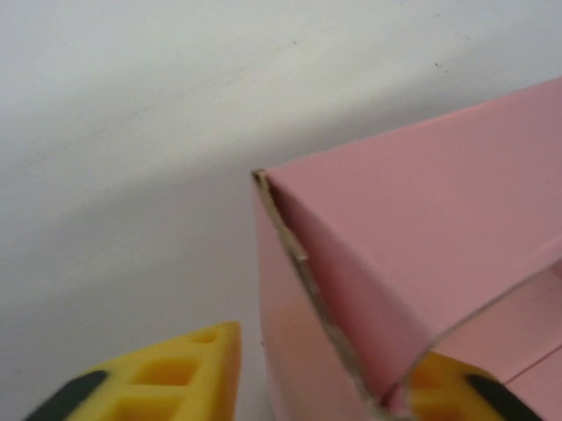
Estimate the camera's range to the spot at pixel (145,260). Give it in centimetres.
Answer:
14.2
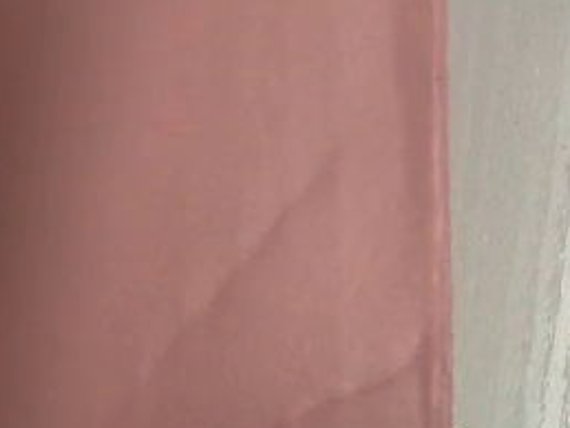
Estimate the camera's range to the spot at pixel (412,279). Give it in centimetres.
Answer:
6.9
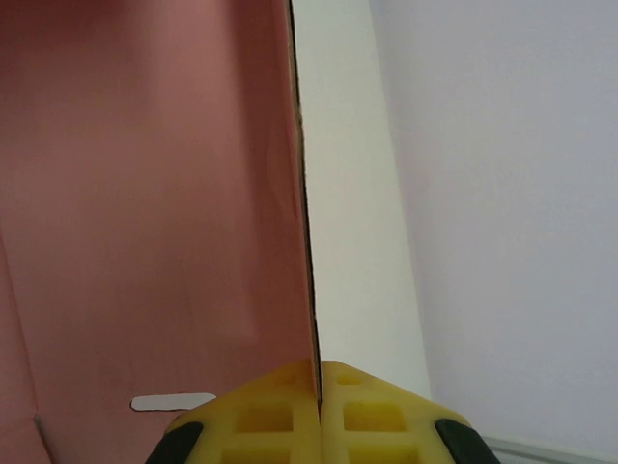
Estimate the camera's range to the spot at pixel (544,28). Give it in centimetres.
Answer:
38.5
